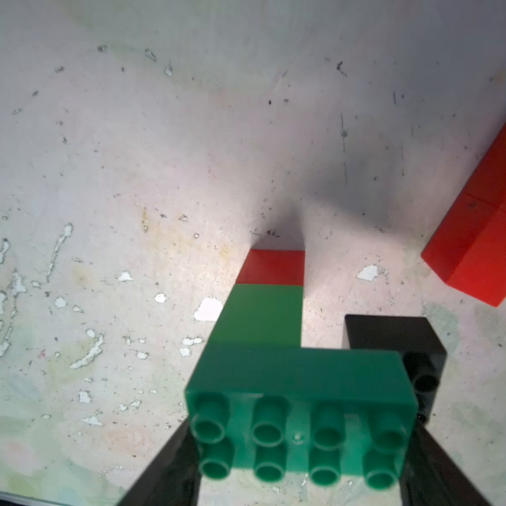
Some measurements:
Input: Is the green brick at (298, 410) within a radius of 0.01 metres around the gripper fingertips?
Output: No
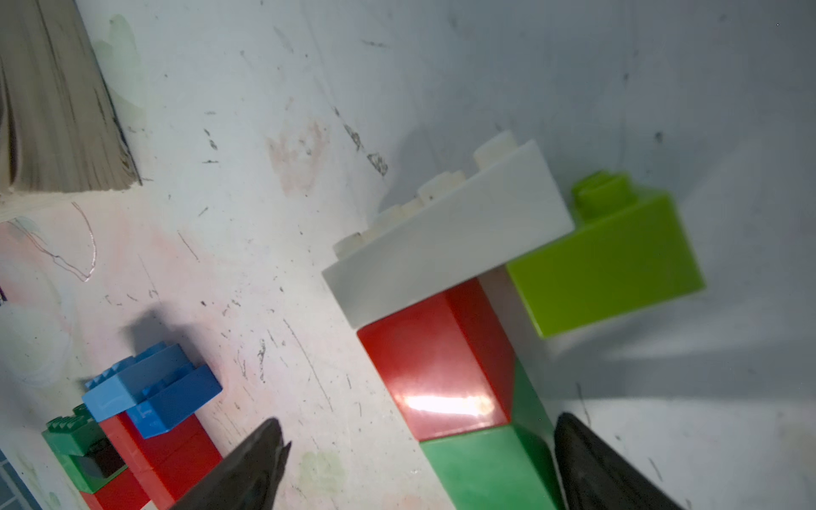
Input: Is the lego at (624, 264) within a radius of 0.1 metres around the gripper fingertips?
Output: Yes
